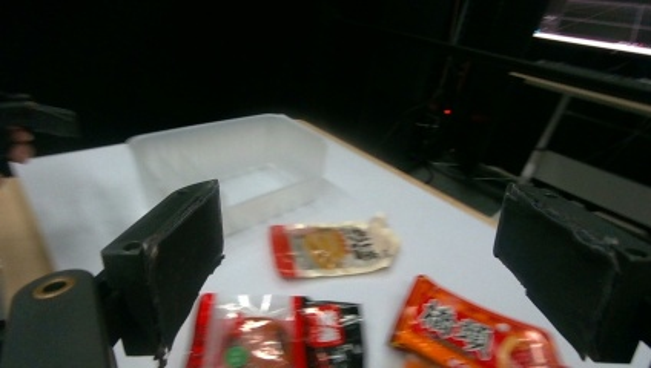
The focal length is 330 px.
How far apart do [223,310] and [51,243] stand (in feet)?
0.739

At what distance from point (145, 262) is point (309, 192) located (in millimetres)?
424

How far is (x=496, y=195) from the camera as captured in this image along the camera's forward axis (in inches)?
75.20

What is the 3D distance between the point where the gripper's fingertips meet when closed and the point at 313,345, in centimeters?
22.6

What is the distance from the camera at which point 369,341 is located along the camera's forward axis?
0.319 meters

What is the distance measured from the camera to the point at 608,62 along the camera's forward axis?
1.285 m

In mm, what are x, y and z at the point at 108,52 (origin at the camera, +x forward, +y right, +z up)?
(983, -643, 388)

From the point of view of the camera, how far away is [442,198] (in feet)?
1.893

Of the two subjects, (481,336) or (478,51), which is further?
(478,51)

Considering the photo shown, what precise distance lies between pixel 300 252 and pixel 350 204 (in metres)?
0.157

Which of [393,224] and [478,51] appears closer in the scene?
[393,224]

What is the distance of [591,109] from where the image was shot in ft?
5.091

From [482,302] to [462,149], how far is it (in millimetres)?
1932

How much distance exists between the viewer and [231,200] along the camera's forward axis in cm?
48.2

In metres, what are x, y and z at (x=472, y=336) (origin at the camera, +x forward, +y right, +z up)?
(0.318, 0.141, -0.147)

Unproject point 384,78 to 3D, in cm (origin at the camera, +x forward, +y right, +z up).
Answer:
(159.0, 28.5, 49.9)

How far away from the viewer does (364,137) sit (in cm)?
174.9

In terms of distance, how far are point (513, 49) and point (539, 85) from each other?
1.399 ft

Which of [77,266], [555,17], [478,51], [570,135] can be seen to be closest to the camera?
[77,266]

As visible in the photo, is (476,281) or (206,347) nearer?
(206,347)

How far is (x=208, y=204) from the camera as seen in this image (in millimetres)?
81

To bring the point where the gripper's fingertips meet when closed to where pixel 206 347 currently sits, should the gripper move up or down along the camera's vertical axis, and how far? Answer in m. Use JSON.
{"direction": "down", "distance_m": 0.129}

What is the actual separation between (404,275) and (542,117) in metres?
1.847

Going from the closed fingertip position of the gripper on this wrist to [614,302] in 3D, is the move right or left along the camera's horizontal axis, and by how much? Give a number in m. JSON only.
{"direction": "right", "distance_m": 0.044}

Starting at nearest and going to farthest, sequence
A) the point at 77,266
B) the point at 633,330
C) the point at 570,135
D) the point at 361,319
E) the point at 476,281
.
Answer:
the point at 633,330, the point at 361,319, the point at 77,266, the point at 476,281, the point at 570,135

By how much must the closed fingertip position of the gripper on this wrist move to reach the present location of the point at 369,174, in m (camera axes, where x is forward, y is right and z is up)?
(0.497, 0.072, 0.024)

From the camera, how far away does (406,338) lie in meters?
0.311
